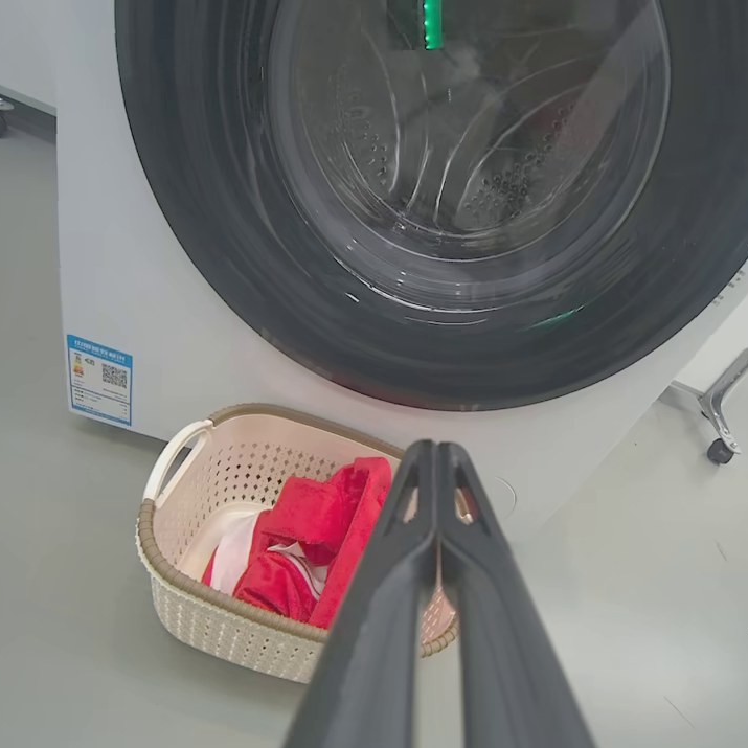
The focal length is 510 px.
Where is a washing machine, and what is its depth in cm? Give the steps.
Pixel: (421, 202)
Endpoints: (61, 268), (740, 268)
Size in the image = 740 − 61 = 679 px
Actual size ≈ 54.9 cm
Depth = focal length × actual size / size in the image = 510 × 54.9 / 679 = 41.2 cm
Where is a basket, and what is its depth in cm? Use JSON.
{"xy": [267, 443], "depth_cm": 50.3}
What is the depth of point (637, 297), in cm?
39.4
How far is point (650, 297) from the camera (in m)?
0.393
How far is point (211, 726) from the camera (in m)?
0.396
